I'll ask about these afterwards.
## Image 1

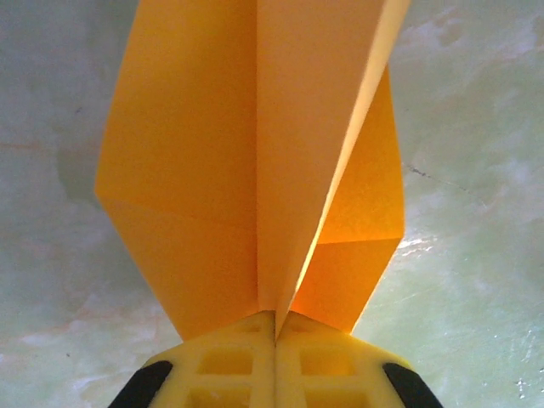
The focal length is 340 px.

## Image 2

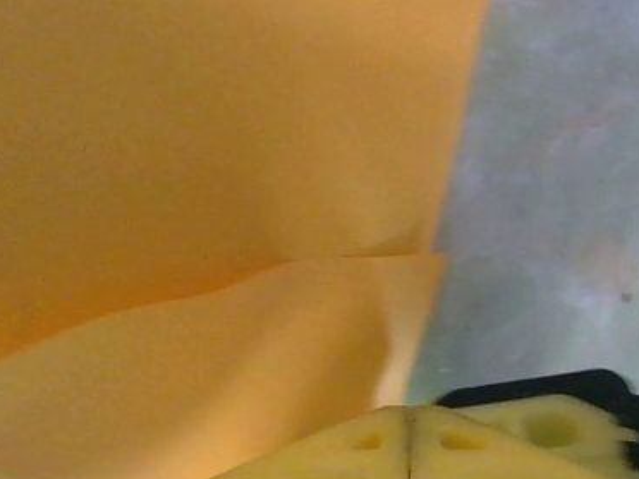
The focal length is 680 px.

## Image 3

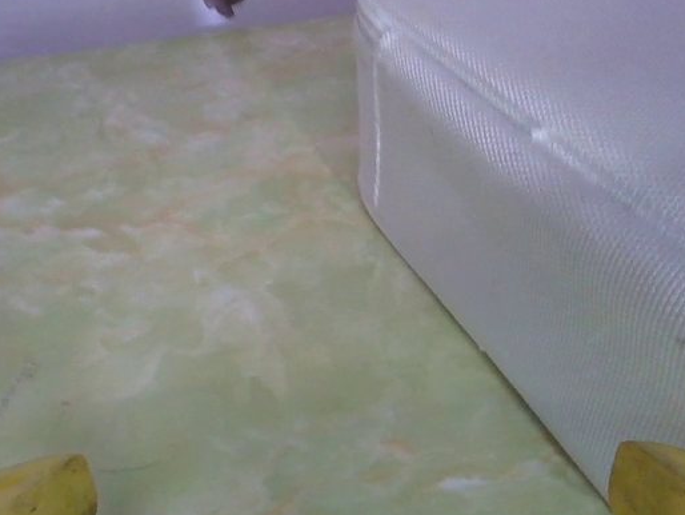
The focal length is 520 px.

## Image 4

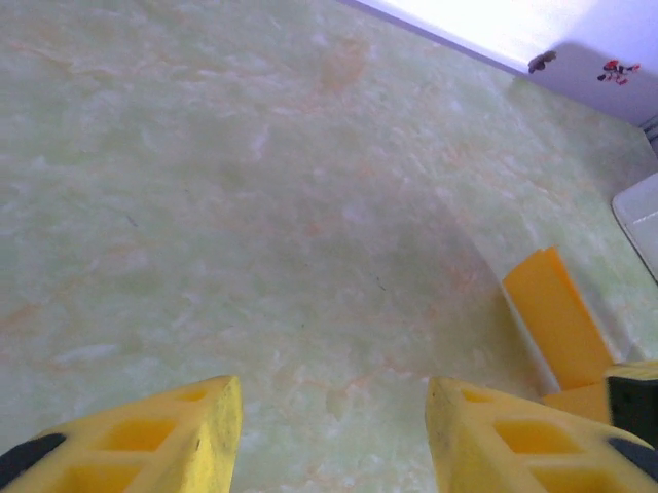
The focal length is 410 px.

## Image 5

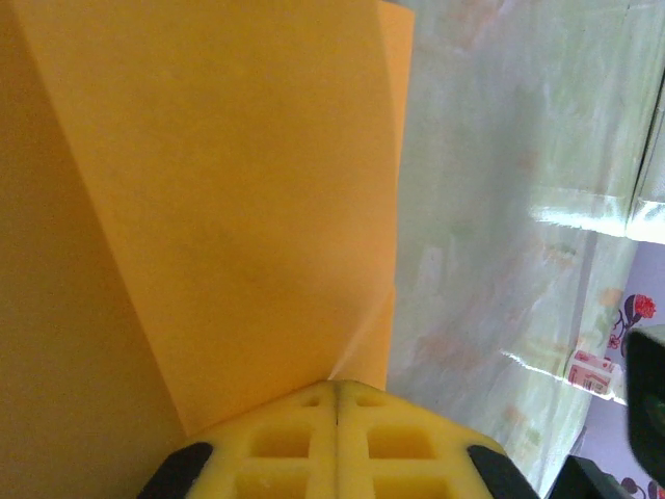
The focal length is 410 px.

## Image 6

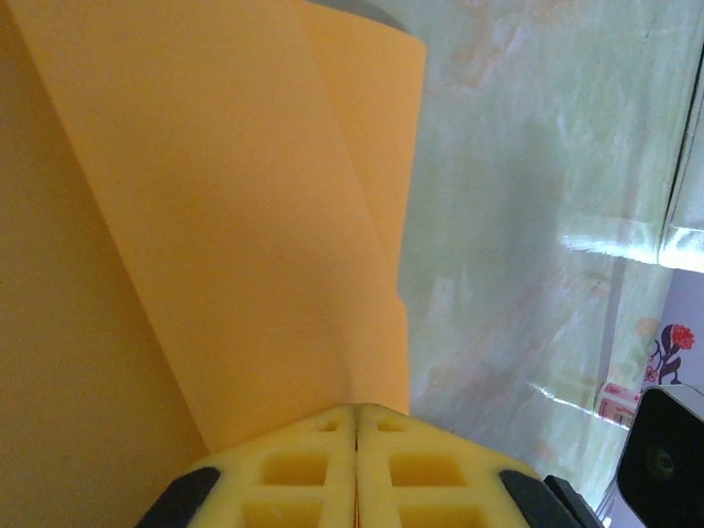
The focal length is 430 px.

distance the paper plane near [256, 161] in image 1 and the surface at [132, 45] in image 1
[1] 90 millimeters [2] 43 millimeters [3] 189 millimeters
2
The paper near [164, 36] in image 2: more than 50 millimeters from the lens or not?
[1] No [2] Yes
2
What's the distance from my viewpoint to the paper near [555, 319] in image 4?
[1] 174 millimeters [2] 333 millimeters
2
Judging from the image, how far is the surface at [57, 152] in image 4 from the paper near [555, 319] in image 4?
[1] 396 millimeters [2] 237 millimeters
1
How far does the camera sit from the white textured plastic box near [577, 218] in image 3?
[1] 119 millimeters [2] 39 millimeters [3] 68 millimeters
1
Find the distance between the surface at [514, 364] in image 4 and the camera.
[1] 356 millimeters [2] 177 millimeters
1
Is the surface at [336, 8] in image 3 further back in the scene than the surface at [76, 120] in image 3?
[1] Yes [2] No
1
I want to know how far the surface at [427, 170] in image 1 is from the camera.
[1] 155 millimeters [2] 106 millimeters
2
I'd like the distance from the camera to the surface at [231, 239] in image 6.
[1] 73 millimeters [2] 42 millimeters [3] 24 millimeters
1
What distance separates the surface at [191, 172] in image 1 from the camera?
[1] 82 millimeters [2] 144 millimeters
1
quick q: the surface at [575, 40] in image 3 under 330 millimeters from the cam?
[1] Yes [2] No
1
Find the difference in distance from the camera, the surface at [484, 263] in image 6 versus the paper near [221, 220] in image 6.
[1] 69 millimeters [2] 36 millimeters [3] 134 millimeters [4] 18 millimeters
1
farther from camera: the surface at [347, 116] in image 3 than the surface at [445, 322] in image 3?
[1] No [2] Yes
2
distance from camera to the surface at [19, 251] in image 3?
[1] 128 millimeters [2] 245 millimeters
2
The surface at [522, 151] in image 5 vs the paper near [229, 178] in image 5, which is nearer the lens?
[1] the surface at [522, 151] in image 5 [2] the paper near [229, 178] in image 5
2
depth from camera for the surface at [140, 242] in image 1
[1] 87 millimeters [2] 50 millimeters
1
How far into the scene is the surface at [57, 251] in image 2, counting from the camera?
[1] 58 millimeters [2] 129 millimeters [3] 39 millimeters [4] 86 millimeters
4
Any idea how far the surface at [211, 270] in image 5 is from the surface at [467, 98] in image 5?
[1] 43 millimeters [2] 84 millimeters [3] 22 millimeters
2
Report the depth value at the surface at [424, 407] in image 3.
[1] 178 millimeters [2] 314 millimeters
1
